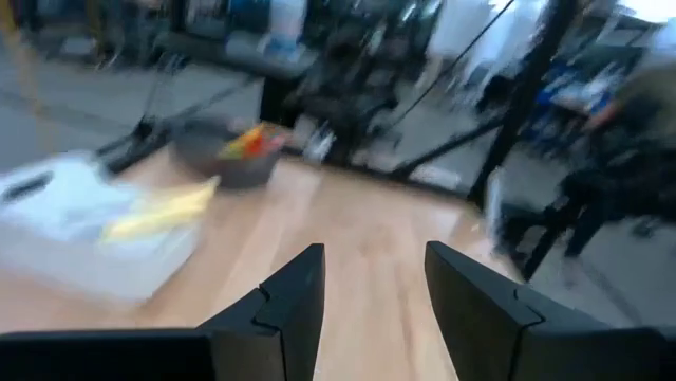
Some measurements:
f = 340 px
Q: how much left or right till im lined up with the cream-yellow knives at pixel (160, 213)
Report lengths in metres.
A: left 0.224
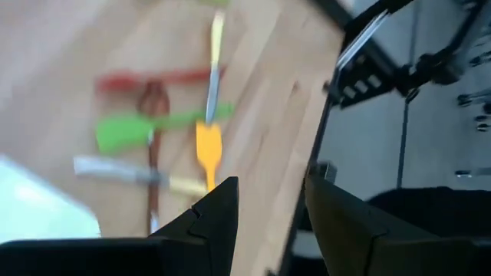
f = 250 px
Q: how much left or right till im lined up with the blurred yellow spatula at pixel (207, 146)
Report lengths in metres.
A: left 0.068
